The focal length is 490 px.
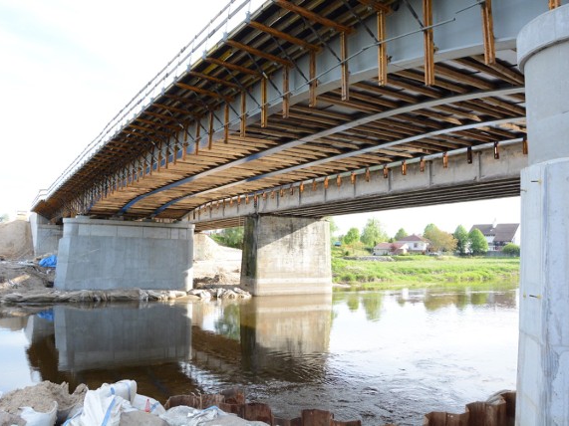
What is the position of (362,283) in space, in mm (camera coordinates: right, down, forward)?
(7814, 7057, 48614)

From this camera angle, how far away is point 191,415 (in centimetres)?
635

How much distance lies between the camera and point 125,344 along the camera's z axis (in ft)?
59.5

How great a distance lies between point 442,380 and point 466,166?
848 centimetres

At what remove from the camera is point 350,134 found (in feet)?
48.5

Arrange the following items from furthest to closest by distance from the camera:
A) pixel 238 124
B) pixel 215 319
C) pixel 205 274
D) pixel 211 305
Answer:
pixel 205 274
pixel 211 305
pixel 215 319
pixel 238 124

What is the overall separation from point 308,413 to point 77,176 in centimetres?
2675

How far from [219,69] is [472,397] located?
10.1 metres

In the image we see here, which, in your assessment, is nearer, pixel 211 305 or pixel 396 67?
pixel 396 67

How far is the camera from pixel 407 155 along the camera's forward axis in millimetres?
18393

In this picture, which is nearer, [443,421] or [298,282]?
[443,421]

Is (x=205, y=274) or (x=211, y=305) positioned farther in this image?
(x=205, y=274)

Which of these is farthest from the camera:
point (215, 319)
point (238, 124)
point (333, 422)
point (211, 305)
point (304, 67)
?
point (211, 305)

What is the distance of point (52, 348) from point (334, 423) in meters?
13.7

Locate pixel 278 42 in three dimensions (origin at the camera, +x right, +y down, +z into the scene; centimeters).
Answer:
(-13, -373, 1062)

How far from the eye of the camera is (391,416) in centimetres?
997

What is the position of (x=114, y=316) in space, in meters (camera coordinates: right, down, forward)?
(-8.86, 5.37, 25.54)

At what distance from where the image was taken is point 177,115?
16.9 m

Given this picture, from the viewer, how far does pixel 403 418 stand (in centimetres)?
980

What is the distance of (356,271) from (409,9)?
44479 mm

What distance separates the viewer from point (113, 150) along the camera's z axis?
22.7 m

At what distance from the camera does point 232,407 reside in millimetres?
7384

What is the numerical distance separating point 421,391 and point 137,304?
74.7 feet
